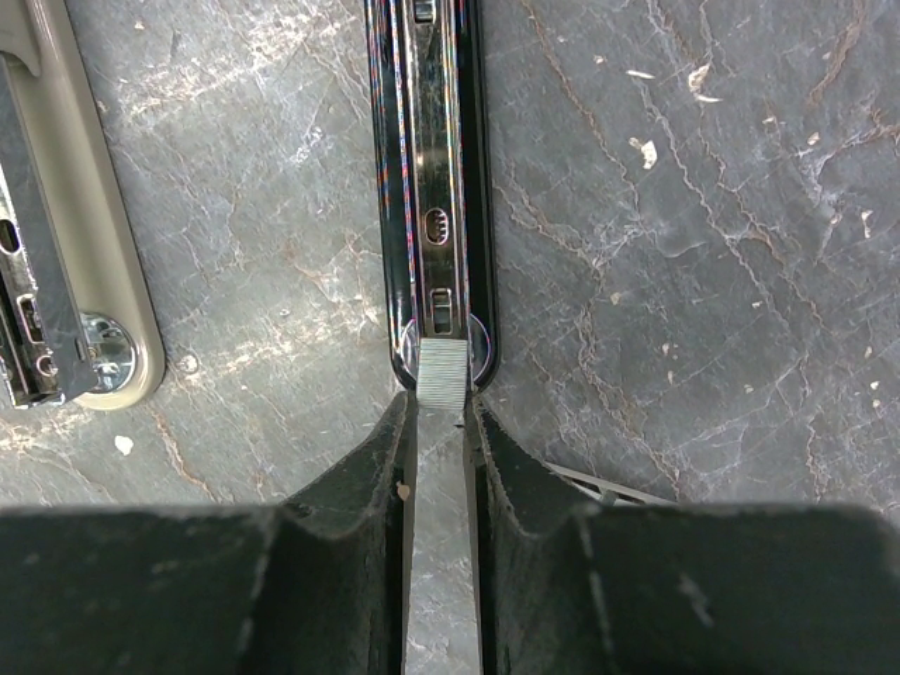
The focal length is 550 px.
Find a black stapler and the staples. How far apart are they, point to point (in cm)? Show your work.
Black stapler: pixel (435, 184), depth ~ 14.6 cm
Staples: pixel (443, 387), depth ~ 13.7 cm
Gap across the image ~ 5.3 cm
Depth gap = 14.6 - 13.7 = 0.9 cm
Distance = sqrt(gap across the image**2 + depth gap**2) = sqrt(5.3**2 + 0.9**2) = 5.4 cm
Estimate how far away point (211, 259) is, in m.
0.177
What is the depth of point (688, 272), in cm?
18.0
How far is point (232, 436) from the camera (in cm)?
19.5
